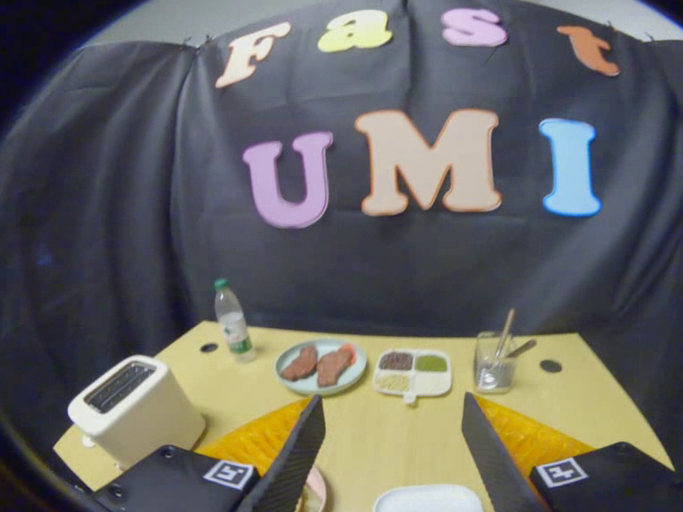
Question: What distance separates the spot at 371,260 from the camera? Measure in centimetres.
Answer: 78.4 cm

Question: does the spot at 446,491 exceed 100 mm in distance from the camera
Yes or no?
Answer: yes

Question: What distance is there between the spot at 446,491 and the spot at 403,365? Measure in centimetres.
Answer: 34.8 cm

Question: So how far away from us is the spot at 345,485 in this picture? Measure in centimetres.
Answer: 29.7 cm

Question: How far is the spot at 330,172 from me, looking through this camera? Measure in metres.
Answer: 0.764 m

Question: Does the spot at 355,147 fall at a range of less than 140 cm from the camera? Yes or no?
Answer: yes

